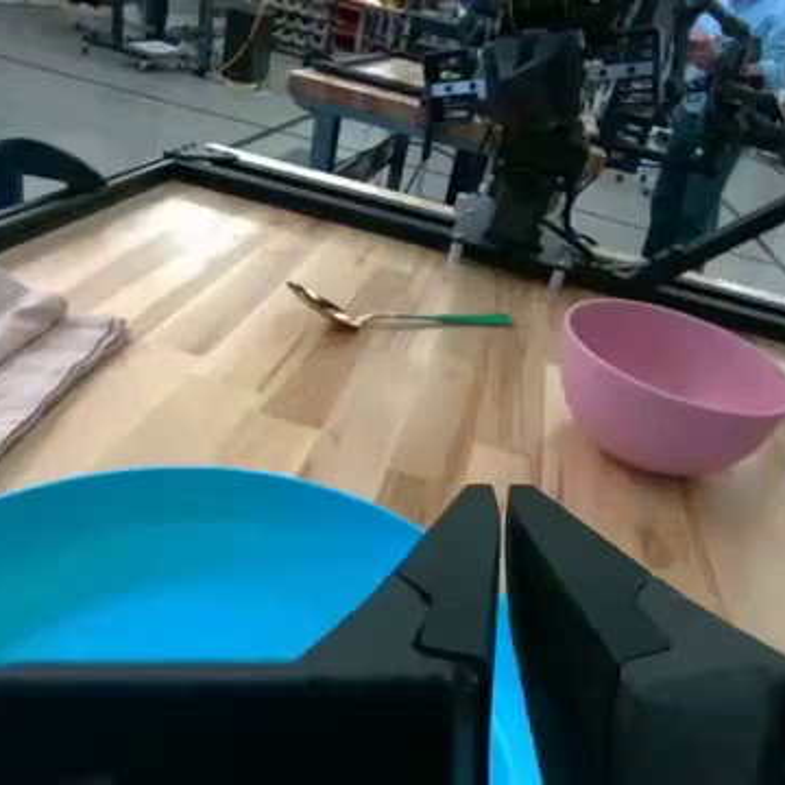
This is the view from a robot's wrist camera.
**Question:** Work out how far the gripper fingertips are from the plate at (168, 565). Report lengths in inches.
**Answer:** Looks like 8.9 inches.

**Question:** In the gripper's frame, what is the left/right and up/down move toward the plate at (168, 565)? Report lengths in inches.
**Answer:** Move the gripper 5.0 inches to the left and 4.3 inches down.

